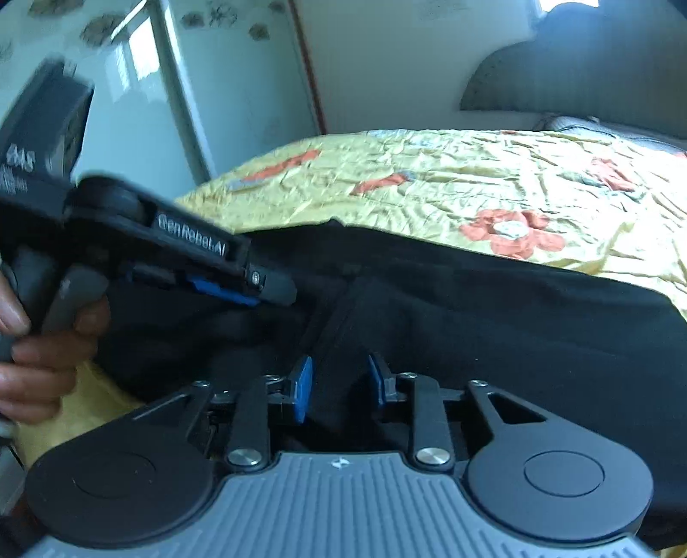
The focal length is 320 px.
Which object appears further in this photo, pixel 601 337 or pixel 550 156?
pixel 550 156

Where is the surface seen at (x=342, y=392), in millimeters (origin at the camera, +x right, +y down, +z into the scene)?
(1, 49, 146)

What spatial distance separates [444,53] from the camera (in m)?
1.083

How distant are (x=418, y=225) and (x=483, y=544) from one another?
0.936 feet

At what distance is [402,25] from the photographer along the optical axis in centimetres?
108.5

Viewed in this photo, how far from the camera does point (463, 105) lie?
3.886ft

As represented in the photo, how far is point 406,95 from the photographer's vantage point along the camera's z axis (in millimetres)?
1299

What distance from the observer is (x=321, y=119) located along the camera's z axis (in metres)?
1.591

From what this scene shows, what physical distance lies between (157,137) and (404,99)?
1096 millimetres

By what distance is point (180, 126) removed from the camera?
960mm

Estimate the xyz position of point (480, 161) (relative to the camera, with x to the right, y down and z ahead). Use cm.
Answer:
(21.5, -19.5, 43.4)

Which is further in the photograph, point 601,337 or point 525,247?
point 525,247

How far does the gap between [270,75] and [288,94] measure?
0.149m

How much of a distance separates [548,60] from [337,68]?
1022 mm

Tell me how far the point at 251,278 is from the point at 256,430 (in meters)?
0.127

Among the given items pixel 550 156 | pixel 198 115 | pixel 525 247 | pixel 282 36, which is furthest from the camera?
pixel 282 36

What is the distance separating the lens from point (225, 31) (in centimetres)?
96.0

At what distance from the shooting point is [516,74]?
0.971 meters

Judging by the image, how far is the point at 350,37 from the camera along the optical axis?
4.022 feet

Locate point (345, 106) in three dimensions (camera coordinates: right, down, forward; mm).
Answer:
(28, -944, 1482)

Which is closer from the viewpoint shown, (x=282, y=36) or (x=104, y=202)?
(x=104, y=202)

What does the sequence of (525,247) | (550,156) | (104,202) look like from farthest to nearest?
(550,156)
(525,247)
(104,202)

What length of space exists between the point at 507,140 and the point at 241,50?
1175 mm
